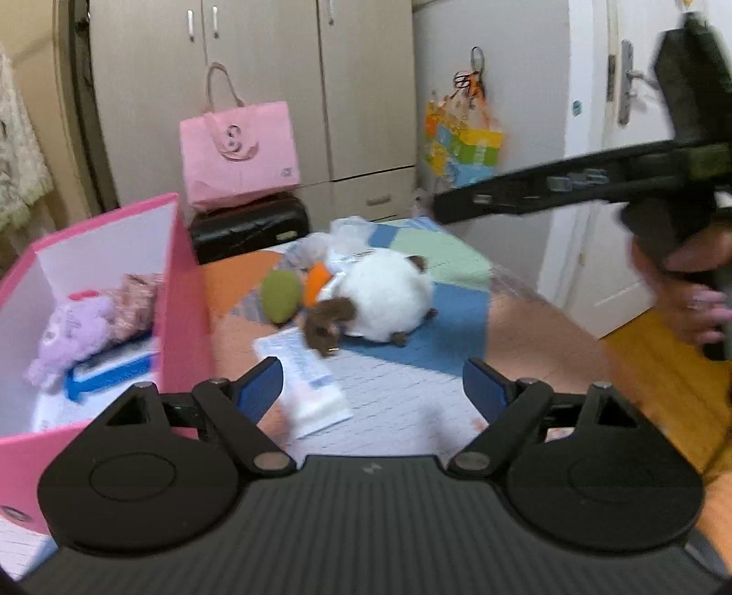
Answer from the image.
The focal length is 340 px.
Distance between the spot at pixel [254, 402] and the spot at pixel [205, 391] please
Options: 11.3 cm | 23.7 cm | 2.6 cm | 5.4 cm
2.6 cm
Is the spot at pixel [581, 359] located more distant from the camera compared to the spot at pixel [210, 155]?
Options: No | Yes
No
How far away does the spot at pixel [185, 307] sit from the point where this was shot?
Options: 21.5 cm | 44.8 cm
21.5 cm
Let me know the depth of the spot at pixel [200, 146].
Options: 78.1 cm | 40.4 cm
78.1 cm
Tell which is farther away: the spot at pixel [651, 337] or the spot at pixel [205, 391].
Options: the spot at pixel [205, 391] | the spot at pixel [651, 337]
the spot at pixel [651, 337]
